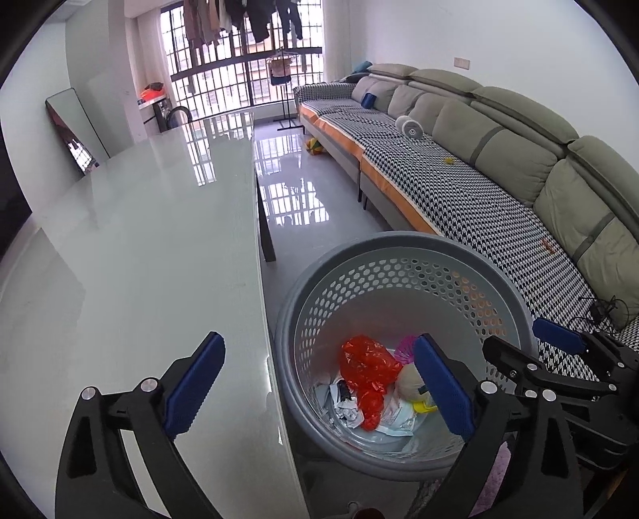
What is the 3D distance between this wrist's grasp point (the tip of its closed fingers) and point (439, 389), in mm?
71

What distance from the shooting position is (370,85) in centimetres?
188.4

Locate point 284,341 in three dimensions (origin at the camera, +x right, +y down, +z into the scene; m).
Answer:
(-0.030, 0.062, 0.198)

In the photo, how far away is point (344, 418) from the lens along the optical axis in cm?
33.7

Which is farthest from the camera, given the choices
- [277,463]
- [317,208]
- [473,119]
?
[317,208]

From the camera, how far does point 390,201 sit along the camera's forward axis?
3.485 feet

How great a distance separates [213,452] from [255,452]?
0.030 meters

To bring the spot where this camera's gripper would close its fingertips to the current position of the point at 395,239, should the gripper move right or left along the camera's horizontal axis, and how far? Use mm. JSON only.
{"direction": "right", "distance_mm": 89}

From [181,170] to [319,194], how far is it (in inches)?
52.46

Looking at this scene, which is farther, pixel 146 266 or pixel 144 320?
pixel 146 266

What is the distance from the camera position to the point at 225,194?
1.055 ft

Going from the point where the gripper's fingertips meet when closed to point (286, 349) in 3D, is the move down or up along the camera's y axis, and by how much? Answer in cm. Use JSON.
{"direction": "down", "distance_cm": 3.3}

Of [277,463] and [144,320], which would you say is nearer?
[277,463]

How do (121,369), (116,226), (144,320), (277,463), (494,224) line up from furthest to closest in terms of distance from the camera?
(494,224) > (116,226) > (144,320) > (121,369) > (277,463)

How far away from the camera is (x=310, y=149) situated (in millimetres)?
2085

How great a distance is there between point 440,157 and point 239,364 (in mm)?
1297

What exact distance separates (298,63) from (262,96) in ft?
2.486

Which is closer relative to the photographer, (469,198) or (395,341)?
(395,341)

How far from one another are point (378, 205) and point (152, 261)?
3.813ft

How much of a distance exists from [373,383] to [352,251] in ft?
0.711

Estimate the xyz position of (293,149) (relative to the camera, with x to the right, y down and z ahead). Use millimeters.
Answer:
(-275, -1203, 2283)

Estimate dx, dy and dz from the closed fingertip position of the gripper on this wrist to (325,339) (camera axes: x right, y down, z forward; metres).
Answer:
(0.007, 0.061, 0.186)

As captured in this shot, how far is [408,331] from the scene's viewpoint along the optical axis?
364 millimetres

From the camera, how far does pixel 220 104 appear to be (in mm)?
2871

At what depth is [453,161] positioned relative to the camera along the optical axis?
103.6 cm

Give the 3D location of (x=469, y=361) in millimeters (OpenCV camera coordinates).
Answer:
(202, 127, 269)

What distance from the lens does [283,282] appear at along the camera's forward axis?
115.1 cm
